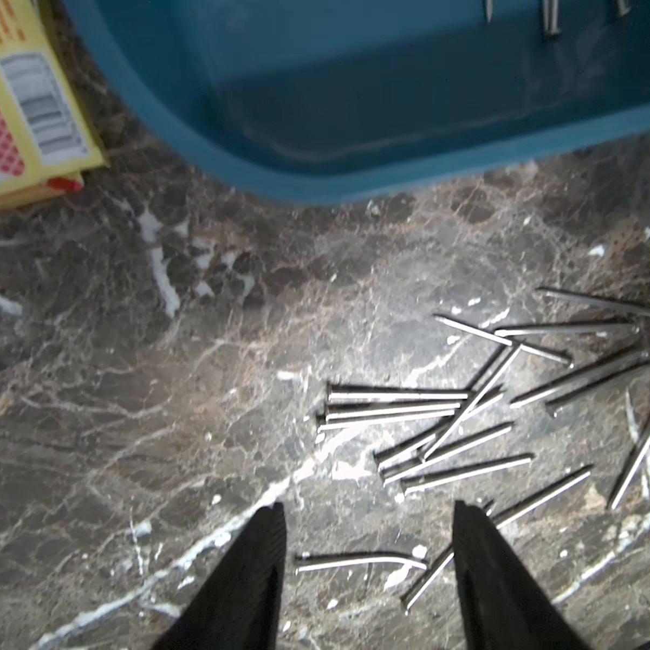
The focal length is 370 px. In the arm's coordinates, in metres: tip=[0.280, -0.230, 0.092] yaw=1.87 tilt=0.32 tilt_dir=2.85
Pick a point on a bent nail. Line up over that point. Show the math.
Bent nail: pixel (362, 560)
Going straight down, the gripper lands at: (341, 400)
Offset right in the picture ≈ 0.010 m
Offset up in the picture ≈ -0.086 m
Picture right, in the arm's axes = (cos(yaw), sin(yaw)) = (cos(1.87), sin(1.87)) = (-0.295, 0.956)
Picture up, in the arm's axes = (-sin(yaw), cos(yaw)) = (-0.956, -0.295)
Move = offset right × picture right + offset up × picture up = 0.010 × (-0.295, 0.956) + (-0.086) × (-0.956, -0.295) = (0.079, 0.035) m
Target = tip + move = (0.280, -0.230) + (0.079, 0.035) = (0.359, -0.195) m
Distance to move = √(0.079² + 0.035²) = 0.086 m
Lined up before moving (within 0.02 m)? 0.086 ≥ 0.02, so no
